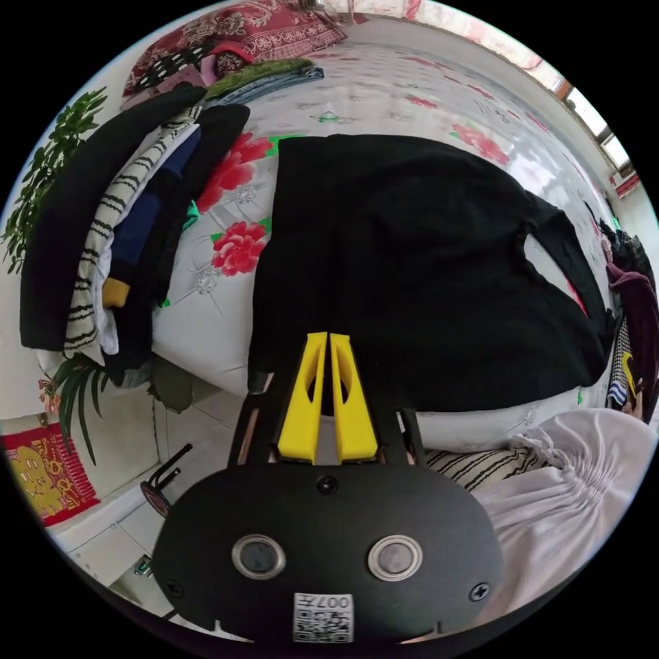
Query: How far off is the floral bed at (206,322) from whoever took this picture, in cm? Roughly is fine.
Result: ~18 centimetres
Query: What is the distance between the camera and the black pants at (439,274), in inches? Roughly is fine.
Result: ~6 inches
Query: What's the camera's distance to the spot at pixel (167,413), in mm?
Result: ~1012 millimetres
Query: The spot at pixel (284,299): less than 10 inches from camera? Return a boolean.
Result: true
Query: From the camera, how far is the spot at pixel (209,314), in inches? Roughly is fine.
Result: ~7 inches
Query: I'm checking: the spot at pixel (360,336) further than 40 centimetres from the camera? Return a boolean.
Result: false
